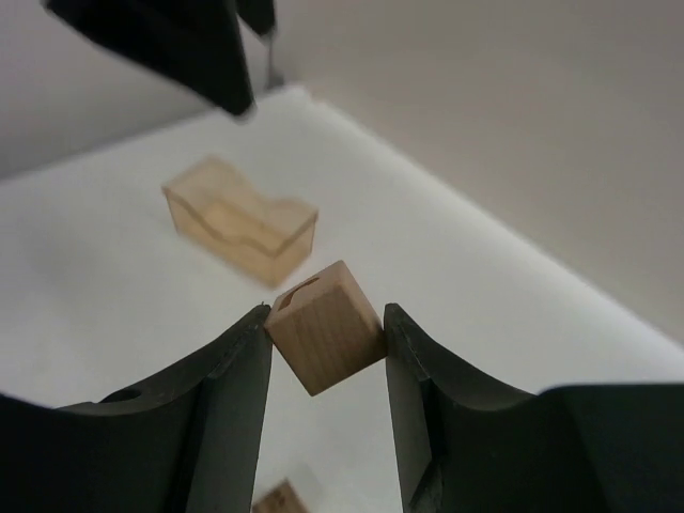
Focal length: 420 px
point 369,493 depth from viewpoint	13.5 inches.
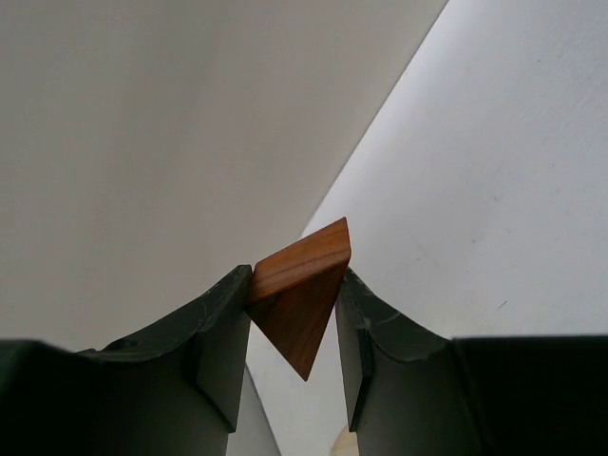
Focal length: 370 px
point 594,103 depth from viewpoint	11.8 inches.
